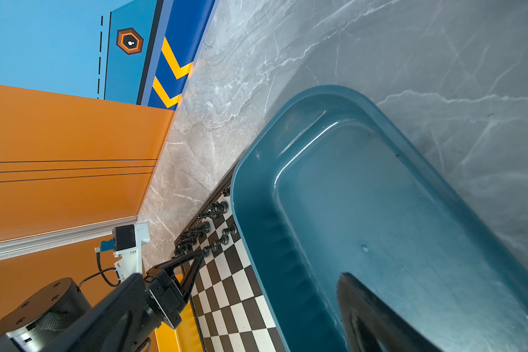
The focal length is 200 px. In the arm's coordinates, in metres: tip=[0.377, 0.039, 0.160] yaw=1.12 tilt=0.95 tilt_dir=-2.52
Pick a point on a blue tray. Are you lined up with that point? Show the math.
Blue tray: pixel (341, 202)
Going straight down, the gripper lands at: (355, 221)
Offset right in the image ≈ -0.013 m
Offset up in the image ≈ 0.015 m
Image right, in the arm's axes = (cos(yaw), sin(yaw)) = (cos(1.12), sin(1.12)) = (0.436, 0.900)
Image up, in the arm's axes = (-sin(yaw), cos(yaw)) = (-0.900, 0.436)
Move = offset right × image right + offset up × image up = -0.013 × (0.436, 0.900) + 0.015 × (-0.900, 0.436) = (-0.019, -0.005) m
New position = tip + move = (0.377, 0.039) + (-0.019, -0.005) = (0.358, 0.034) m
Length of the move = √((-0.019)² + (-0.005)²) = 0.01965 m
Lined up (within 0.02 m)? 0.01965 < 0.02, so yes
